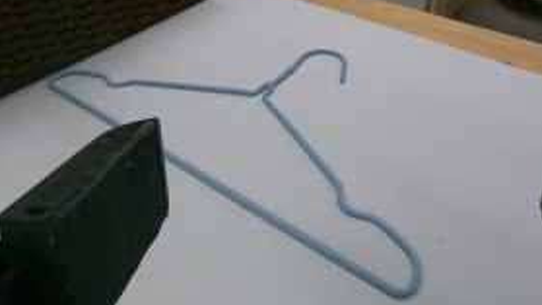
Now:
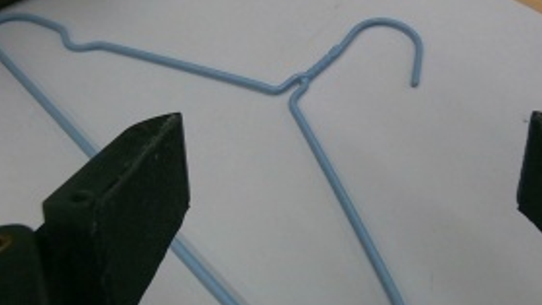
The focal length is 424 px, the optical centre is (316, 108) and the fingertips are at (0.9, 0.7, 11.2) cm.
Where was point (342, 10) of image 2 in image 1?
[293, 48]
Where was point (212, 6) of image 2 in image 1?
[206, 54]
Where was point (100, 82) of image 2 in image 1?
[135, 102]
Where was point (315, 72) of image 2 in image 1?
[278, 81]
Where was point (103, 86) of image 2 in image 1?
[138, 103]
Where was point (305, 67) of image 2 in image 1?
[271, 78]
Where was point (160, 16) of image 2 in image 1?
[171, 63]
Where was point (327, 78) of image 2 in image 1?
[286, 84]
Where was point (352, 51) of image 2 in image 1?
[302, 68]
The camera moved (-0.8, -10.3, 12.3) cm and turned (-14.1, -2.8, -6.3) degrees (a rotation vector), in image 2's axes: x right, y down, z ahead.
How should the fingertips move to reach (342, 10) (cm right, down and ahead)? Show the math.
In image 1: (293, 48)
Lens distortion: small
Without the rotation = (293, 48) rotated by (14.1, 2.8, 6.3) degrees = (326, -66)
Parallax in y = -66 - 10 = -76 px
Pixels from centre = -66 - 108 = -174 px
Depth = (focal length * move down - pixels from centre * move ahead) / parallax = (424 * (-10.3) - (-174) * 12.3) / (-76) = (-4367.2 - (-2140.2)) / (-76) = -2227 / (-76) = 29.3 cm
Right of the camera = (x - centre x) * depth / focal length = (342 - 316) * 29.3 / 424 = 1.8 cm
Down from the camera = (y - centre y) * depth / focal length = (10 - 108) * 29.3 / 424 = -6.8 cm
Offset = (right, down, depth) - fingertips = (1.8, -6.8, 29.3) - (0.9, 0.7, 11.2) = (0.9, -7.5, 18.1) cm
Between the fingers? no
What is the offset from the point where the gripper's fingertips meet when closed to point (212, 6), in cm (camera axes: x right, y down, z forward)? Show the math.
In image 1: (206, 54)
Lens distortion: small
Without the rotation = (206, 54) rotated by (14.1, 2.8, 6.3) degrees = (234, -68)
Parallax in y = -68 - 6 = -74 px
Pixels from centre = -68 - 108 = -176 px
Depth = (focal length * move down - pixels from centre * move ahead) / parallax = (424 * (-10.3) - (-176) * 12.3) / (-74) = (-4367.2 - (-2164.8)) / (-74) = -2202.4 / (-74) = 29.8 cm
Right of the camera = (x - centre x) * depth / focal length = (212 - 316) * 29.8 / 424 = -7.3 cm
Down from the camera = (y - centre y) * depth / focal length = (6 - 108) * 29.8 / 424 = -7.2 cm
Offset = (right, down, depth) - fingertips = (-7.3, -7.2, 29.8) - (0.9, 0.7, 11.2) = (-8.2, -7.9, 18.6) cm
Between the fingers? no
